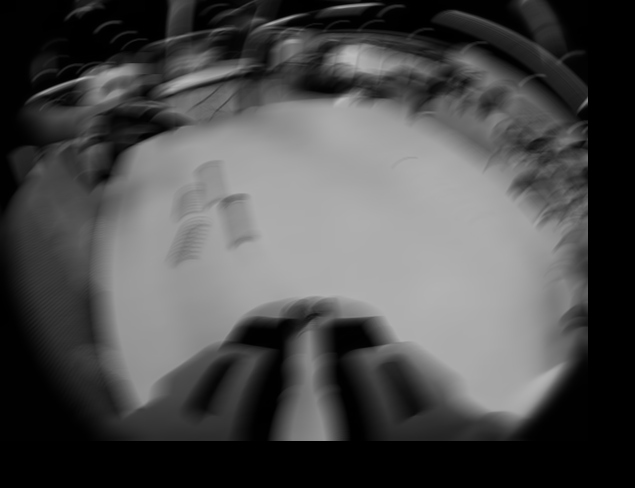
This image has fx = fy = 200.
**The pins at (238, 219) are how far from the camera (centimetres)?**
The camera sees the pins at (238, 219) at a depth of 18.2 cm.

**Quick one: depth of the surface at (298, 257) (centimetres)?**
The z-distance from the camera to the surface at (298, 257) is 19.8 cm.

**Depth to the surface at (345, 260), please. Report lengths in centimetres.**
The camera sees the surface at (345, 260) at a depth of 19.8 cm.

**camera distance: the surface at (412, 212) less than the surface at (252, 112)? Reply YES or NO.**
YES

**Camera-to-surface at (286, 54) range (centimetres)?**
From the lens, the surface at (286, 54) is about 432.7 cm away.

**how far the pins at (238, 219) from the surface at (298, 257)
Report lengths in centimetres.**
Taking depth into account, the pins at (238, 219) and the surface at (298, 257) are 7.2 cm apart.

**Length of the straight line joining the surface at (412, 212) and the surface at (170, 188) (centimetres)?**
The distance from the surface at (412, 212) to the surface at (170, 188) is 38.5 cm.

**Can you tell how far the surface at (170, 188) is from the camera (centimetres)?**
The distance between the lens and the surface at (170, 188) is 26.4 cm.

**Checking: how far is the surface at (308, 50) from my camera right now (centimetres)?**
The distance from the camera to the surface at (308, 50) is 430.9 cm.

